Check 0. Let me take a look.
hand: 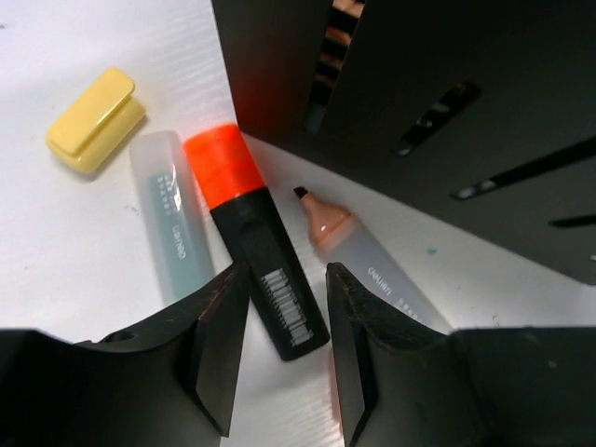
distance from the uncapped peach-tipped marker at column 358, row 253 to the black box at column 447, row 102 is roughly 8.4cm
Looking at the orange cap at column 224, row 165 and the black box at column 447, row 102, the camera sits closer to the black box.
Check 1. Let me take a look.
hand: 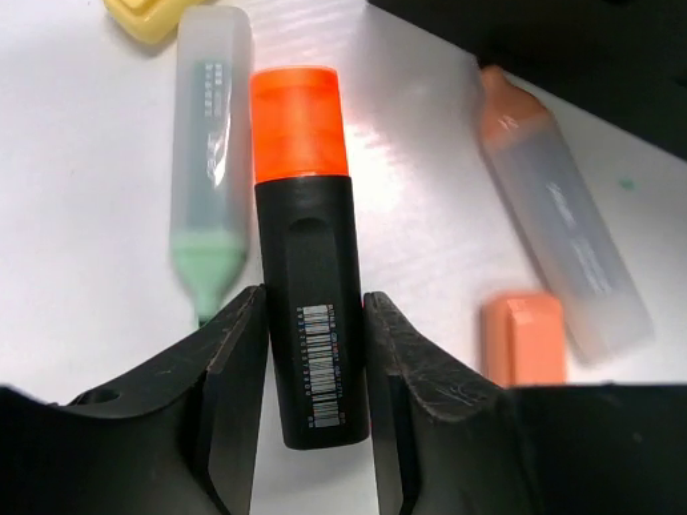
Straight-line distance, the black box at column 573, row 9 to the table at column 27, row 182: 17.3cm.
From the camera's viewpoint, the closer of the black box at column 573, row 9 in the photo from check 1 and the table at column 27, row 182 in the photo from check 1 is the black box.
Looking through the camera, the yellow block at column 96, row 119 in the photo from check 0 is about 15.1cm away.
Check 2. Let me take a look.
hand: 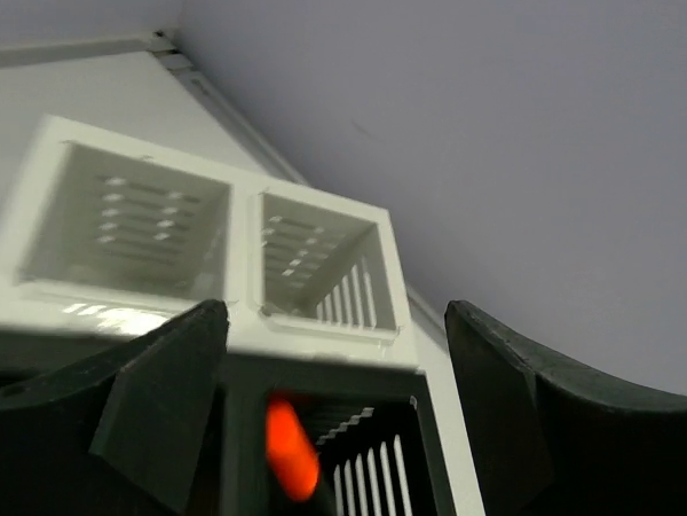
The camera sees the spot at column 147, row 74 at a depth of 44.5cm.
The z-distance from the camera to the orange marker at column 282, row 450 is 17.4cm.
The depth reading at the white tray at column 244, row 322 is 19.0cm.
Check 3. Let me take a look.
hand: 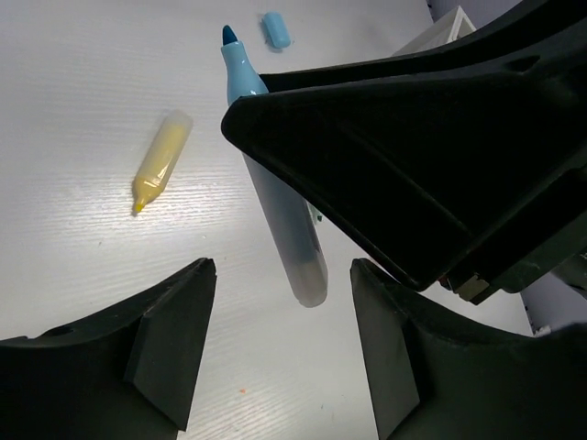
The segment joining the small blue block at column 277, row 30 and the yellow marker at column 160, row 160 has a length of 23.0cm.
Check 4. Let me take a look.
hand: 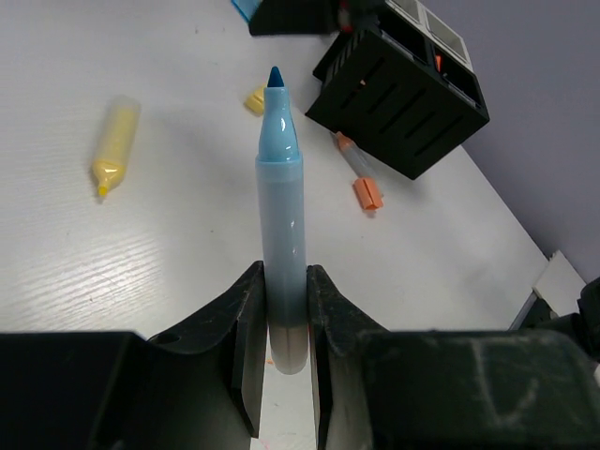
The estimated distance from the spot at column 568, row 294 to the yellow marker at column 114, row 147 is 69.7cm.
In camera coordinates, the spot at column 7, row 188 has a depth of 23.7cm.
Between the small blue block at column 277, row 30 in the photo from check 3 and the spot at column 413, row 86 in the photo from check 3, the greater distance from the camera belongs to the small blue block at column 277, row 30 in the photo from check 3.
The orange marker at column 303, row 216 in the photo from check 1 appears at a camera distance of 13.7cm.
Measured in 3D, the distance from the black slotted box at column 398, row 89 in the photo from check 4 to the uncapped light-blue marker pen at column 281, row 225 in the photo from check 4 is 36.9cm.
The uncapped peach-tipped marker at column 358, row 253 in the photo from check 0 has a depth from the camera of 16.1cm.
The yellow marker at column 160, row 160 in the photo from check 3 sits 30.2cm from the camera.
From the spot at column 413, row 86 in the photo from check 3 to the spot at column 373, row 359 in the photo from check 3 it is 7.7cm.
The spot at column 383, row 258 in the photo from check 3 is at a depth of 11.1cm.
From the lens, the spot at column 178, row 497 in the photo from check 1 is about 7.2cm away.
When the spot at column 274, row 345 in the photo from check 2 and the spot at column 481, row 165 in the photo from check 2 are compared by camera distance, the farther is the spot at column 481, row 165 in the photo from check 2.
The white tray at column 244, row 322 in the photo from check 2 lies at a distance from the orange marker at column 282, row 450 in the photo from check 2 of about 5.3cm.
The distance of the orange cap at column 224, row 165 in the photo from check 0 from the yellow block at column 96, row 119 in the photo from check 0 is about 5.7cm.
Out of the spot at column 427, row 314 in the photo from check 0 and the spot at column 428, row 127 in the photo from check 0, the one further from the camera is the spot at column 427, row 314 in the photo from check 0.
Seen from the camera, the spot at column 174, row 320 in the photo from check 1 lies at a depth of 16.7cm.
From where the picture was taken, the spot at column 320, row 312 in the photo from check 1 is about 13.6cm away.
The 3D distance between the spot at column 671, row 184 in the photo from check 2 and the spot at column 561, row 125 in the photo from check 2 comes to 8.8cm.
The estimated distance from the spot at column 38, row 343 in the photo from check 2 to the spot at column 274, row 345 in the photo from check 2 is 8.4cm.
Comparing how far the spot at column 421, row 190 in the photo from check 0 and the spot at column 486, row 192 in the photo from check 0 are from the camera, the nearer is the spot at column 486, row 192 in the photo from check 0.
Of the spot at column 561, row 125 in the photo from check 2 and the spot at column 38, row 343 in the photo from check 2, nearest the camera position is the spot at column 38, row 343 in the photo from check 2.
